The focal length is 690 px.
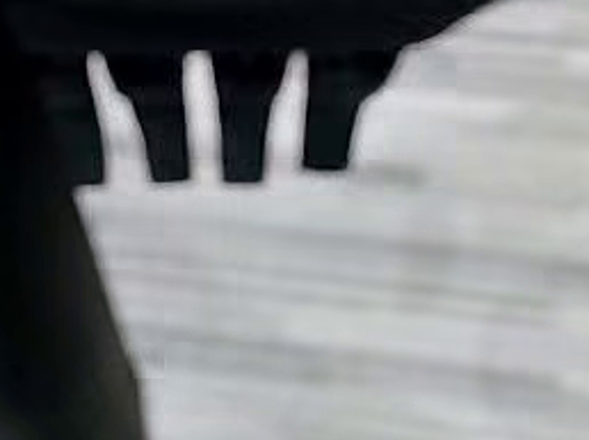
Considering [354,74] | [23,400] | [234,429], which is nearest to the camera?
[23,400]

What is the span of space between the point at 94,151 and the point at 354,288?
52.3 cm

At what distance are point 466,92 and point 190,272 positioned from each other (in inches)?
12.53

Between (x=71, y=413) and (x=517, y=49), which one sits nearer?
(x=71, y=413)

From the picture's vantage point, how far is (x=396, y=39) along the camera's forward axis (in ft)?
0.271

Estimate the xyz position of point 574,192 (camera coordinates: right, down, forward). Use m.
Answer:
(0.255, -0.026, 0.657)

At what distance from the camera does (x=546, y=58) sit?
0.692m

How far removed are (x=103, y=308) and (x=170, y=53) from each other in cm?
3.4

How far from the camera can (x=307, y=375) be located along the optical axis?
0.608 meters

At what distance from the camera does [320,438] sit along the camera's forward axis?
0.596 m

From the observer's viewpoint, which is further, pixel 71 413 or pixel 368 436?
pixel 368 436

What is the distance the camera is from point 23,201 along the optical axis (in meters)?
0.071

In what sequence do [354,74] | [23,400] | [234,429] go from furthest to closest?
[234,429]
[354,74]
[23,400]

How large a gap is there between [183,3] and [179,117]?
0.046m

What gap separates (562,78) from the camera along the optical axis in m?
0.686

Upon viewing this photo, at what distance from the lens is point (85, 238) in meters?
0.081

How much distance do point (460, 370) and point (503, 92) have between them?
269mm

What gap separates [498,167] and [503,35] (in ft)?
0.461

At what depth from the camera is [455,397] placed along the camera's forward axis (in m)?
0.608

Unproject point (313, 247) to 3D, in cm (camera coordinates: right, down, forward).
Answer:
(1.7, 2.5, 63.6)

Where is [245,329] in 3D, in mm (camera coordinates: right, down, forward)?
(-45, 97, 616)

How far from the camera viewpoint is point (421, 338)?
0.619 metres
